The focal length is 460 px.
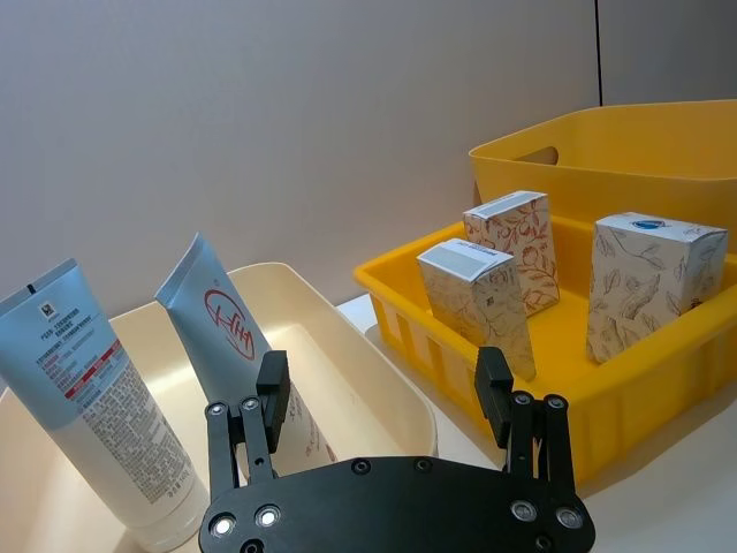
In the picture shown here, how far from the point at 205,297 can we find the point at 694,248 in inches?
9.94

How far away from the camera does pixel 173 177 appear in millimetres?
417

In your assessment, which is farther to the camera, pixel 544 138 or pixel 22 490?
pixel 544 138

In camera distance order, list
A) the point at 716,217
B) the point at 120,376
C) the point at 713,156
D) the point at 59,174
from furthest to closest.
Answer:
the point at 713,156 > the point at 59,174 > the point at 716,217 > the point at 120,376

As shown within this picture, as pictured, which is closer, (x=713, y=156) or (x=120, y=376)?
(x=120, y=376)

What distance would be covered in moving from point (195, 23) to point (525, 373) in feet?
1.280

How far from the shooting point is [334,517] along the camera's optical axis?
0.364 feet

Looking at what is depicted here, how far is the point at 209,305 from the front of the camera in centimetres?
20.7

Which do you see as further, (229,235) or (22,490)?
(229,235)

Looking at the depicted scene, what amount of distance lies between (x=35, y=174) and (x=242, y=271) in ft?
0.628

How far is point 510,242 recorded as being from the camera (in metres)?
0.362

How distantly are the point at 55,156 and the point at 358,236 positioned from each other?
11.34 inches

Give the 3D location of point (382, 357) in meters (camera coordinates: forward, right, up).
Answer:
(0.261, 0.009, -0.046)

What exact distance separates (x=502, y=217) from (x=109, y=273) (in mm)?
356

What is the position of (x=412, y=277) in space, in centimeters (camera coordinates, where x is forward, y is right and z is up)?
(42.8, 4.3, 0.1)

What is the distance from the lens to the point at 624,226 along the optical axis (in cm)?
27.2

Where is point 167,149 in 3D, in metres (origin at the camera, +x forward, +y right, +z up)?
(0.408, -0.181, 0.117)

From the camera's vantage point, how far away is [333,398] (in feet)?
1.186

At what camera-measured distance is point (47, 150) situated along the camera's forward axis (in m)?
0.375

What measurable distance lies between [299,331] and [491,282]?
0.789 feet

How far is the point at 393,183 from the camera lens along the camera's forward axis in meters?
0.499

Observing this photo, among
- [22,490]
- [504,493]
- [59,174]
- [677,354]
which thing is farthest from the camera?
[59,174]

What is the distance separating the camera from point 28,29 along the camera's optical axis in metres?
0.347
